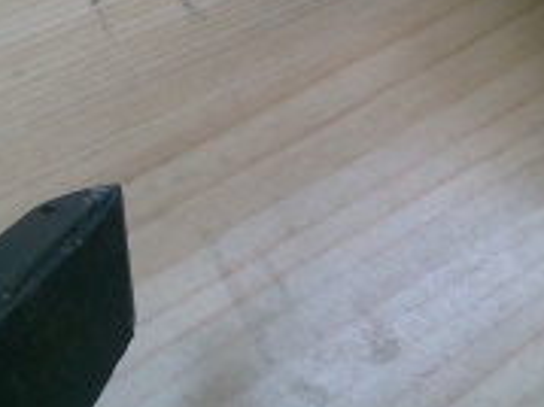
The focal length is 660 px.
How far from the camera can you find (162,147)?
0.152 metres

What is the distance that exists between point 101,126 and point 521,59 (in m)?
0.099

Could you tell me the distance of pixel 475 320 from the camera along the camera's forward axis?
0.126m

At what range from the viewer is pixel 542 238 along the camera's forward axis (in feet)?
0.428

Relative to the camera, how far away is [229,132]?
151 millimetres

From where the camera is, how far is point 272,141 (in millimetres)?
148

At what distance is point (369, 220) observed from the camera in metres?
0.137

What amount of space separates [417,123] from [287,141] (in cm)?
3.0

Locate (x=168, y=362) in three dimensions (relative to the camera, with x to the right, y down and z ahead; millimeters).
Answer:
(-19, 31, 131)

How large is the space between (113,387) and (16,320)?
0.215ft

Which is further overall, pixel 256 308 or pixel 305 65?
pixel 305 65

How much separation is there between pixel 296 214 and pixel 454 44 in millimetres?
57

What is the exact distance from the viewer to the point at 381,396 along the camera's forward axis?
123 millimetres

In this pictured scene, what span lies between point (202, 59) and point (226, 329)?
66mm

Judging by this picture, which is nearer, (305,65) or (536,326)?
(536,326)

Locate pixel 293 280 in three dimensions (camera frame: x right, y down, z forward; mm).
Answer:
(5, 16, 134)

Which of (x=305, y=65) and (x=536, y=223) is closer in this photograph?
(x=536, y=223)

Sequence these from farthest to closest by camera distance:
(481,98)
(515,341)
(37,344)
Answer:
(481,98), (515,341), (37,344)

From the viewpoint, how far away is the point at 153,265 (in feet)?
0.459

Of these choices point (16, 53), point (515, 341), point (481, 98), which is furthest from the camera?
point (16, 53)

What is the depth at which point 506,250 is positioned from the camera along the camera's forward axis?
13.0 centimetres

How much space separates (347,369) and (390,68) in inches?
2.75

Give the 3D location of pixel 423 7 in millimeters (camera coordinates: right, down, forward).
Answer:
(38, -49, 159)
